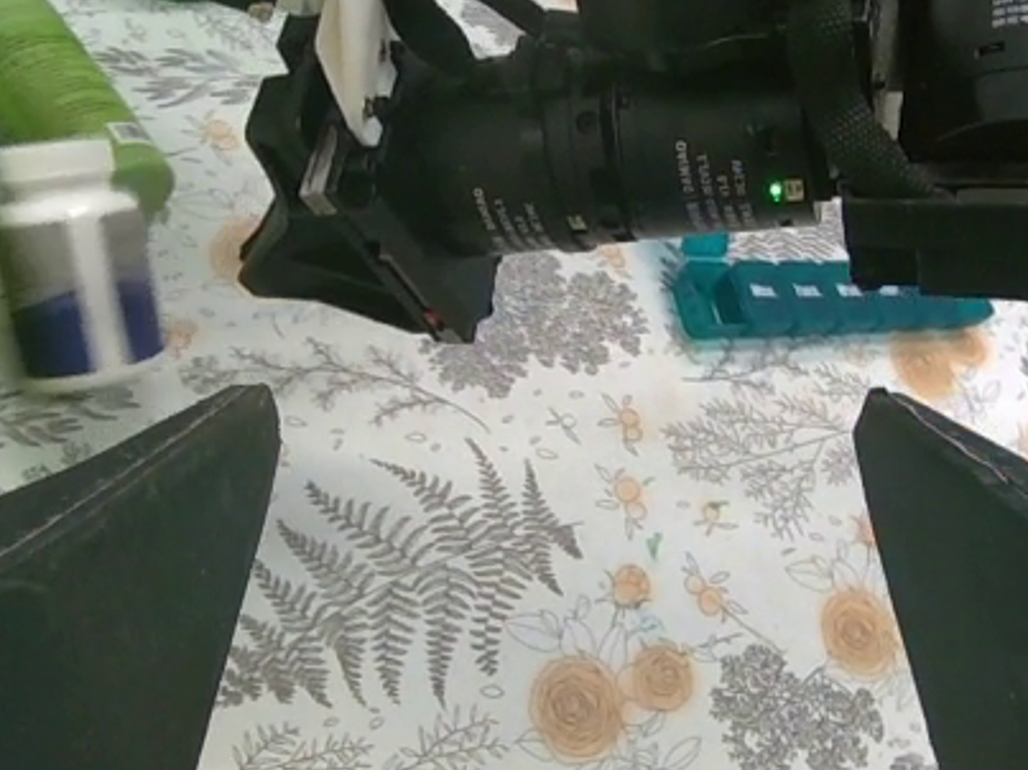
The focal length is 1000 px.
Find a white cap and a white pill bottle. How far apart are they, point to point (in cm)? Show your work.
White cap: pixel (26, 167), depth ≈ 34.7 cm
White pill bottle: pixel (67, 233), depth ≈ 34.5 cm
Offset across the image ≈ 2.8 cm
Depth offset = 34.7 - 34.5 = 0.2 cm
Total distance = sqrt(offset across the image^2 + depth offset^2) = sqrt(2.8^2 + 0.2^2) = 2.8 cm
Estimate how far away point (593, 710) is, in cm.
40.2
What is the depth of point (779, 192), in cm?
24.6
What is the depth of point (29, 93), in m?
0.40
